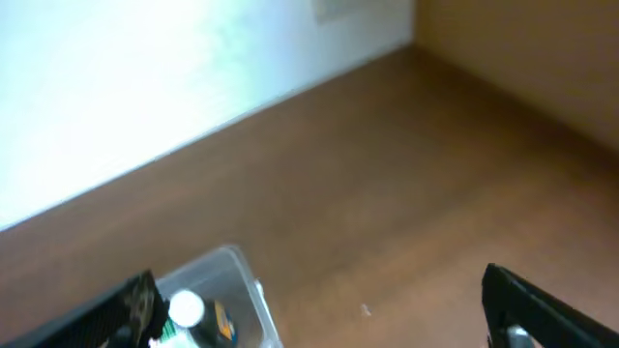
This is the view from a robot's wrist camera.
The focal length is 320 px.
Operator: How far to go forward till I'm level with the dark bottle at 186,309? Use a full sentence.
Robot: Looking down the gripper's axis, the fingertips are behind the dark bottle at 186,309 by 0.149 meters.
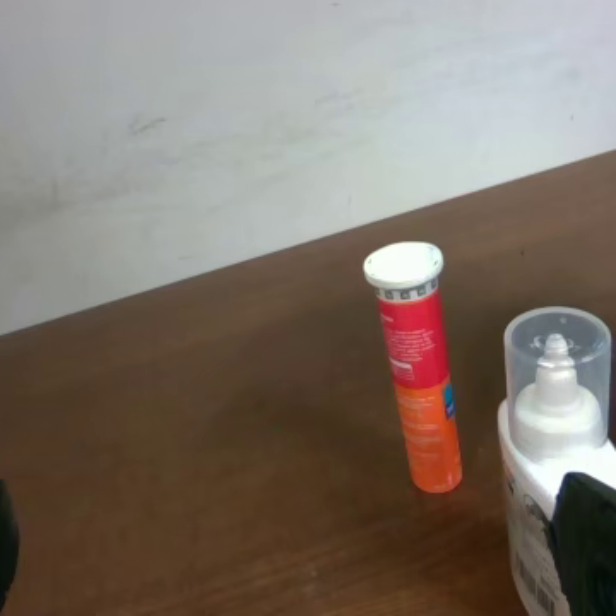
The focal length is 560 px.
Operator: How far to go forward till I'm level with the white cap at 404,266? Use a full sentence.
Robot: Looking down the gripper's axis, the fingertips are behind the white cap at 404,266 by 0.154 meters.
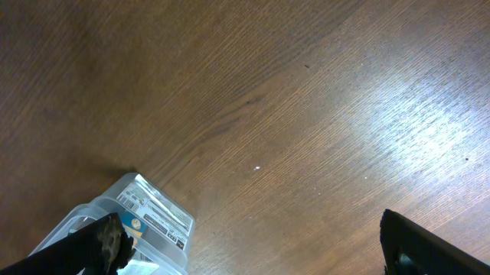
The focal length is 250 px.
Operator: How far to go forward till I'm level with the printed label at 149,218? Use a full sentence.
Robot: Looking down the gripper's axis, the fingertips are behind the printed label at 149,218 by 0.132 meters.
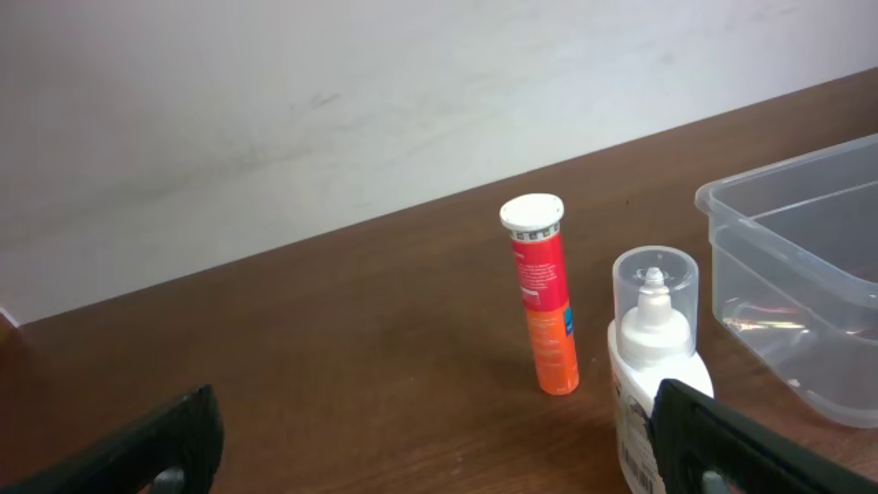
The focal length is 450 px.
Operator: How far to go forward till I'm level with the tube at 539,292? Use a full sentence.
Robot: Looking down the gripper's axis, the fingertips are behind the tube at 539,292 by 0.146 meters.
